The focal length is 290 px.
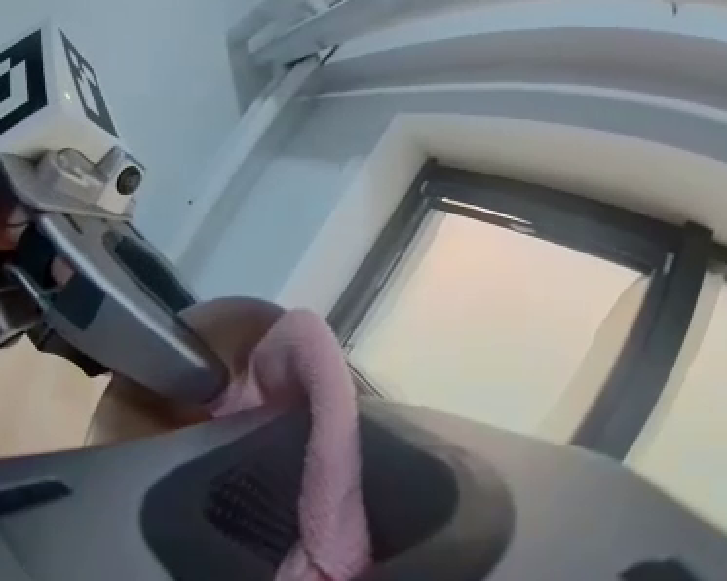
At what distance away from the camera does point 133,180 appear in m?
0.130

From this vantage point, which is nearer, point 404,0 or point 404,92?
point 404,0

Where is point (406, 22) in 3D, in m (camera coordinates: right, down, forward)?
(0.147, -0.783, 0.668)

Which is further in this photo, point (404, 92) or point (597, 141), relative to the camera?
point (404, 92)

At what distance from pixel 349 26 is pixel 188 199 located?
1.100 m

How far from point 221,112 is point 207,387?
1752mm

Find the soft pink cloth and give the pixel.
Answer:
(318, 439)

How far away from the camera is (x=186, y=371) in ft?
0.346

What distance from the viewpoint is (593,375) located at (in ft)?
2.174

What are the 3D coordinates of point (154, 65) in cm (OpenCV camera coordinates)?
(-103.3, -111.4, 100.7)

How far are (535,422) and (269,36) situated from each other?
6.049 ft

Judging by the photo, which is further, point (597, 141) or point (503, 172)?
point (503, 172)

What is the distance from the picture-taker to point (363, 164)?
3.003ft

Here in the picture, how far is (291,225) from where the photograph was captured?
1025 millimetres

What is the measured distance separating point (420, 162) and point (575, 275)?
2.203 ft

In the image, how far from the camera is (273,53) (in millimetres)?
1149

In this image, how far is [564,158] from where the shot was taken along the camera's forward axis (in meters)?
0.658

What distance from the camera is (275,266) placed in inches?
38.96
